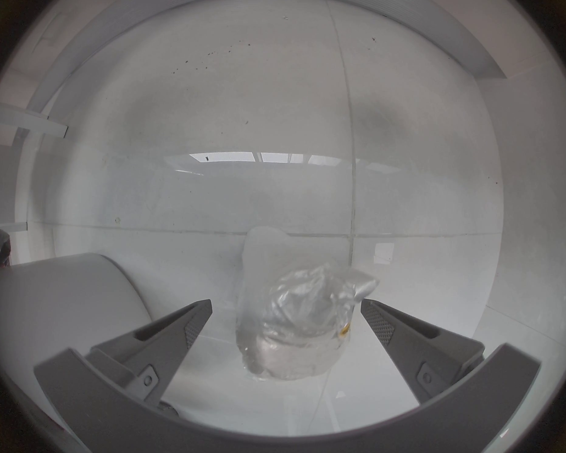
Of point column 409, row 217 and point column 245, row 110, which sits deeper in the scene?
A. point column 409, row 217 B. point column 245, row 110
A.
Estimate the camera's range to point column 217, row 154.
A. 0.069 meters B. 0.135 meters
B.
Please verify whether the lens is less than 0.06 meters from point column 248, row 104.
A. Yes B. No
B.
